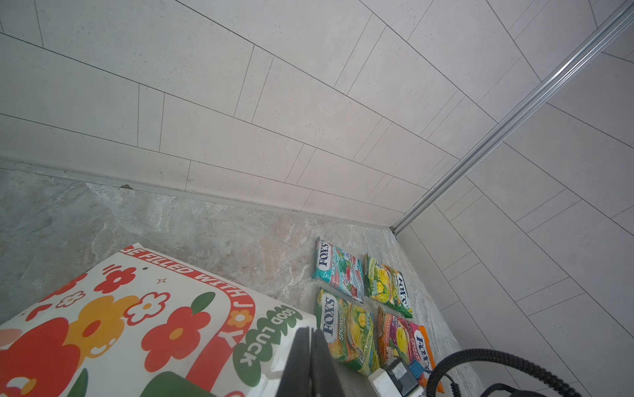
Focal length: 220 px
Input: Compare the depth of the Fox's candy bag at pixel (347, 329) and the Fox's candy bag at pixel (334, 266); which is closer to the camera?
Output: Looks like the Fox's candy bag at pixel (347, 329).
